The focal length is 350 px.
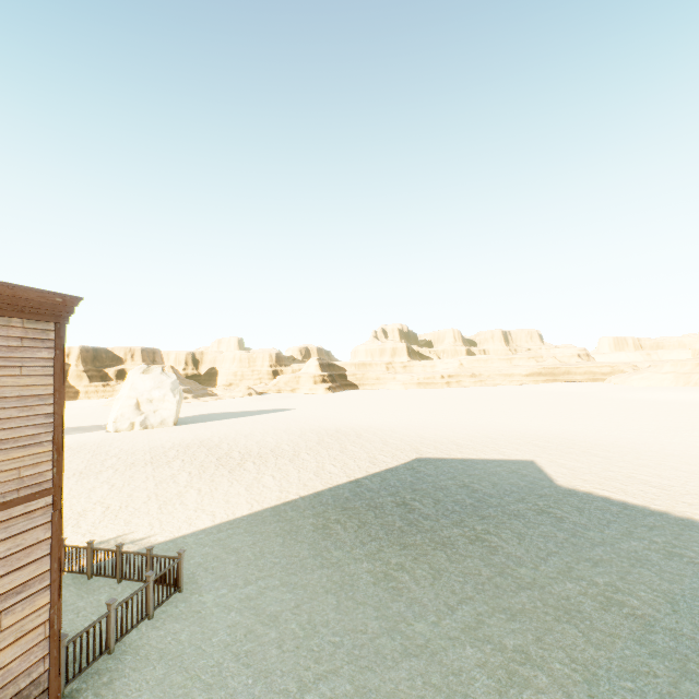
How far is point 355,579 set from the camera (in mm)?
9336

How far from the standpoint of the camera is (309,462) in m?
21.6

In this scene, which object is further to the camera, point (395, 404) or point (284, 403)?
point (284, 403)

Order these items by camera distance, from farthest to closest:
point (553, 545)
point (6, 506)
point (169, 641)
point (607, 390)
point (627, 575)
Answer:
1. point (607, 390)
2. point (553, 545)
3. point (627, 575)
4. point (169, 641)
5. point (6, 506)

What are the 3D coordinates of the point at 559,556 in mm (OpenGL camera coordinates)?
(6077, -5982, -10102)

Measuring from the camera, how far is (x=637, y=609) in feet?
25.7

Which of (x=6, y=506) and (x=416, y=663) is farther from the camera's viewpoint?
(x=416, y=663)

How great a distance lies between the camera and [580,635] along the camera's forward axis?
7.16m

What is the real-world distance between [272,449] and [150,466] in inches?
309

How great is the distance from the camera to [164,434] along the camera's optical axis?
34.5 m

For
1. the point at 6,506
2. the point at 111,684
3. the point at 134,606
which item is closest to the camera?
the point at 6,506

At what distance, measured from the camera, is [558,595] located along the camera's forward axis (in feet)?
27.5

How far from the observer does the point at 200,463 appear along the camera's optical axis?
22328mm

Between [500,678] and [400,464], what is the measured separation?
1423 centimetres

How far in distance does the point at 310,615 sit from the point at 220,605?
229 centimetres

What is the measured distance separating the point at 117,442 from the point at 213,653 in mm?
29567

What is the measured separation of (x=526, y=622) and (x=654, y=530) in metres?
7.29

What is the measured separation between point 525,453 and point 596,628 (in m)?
15.7

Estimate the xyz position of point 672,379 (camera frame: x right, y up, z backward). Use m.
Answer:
(58.29, -5.42, -63.12)

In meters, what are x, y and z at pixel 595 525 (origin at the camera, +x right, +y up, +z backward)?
(8.40, -6.01, -11.91)

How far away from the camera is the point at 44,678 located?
5809 mm

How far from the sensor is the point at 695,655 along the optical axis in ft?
21.5

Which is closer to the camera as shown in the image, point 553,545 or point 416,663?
point 416,663
